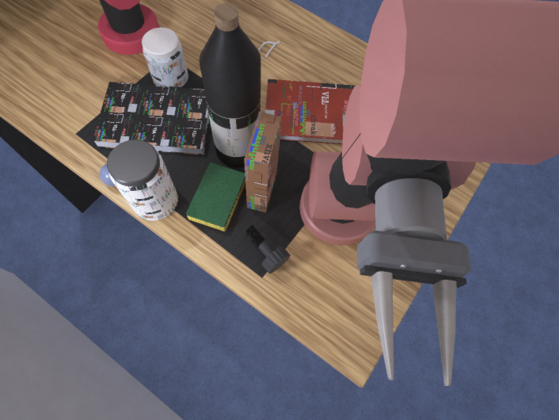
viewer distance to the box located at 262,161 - 55.6 centimetres
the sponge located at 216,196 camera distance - 69.4 centimetres
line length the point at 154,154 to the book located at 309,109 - 34.7 centimetres
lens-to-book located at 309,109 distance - 79.3 centimetres
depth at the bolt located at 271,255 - 63.4 centimetres
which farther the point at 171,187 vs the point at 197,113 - the point at 197,113
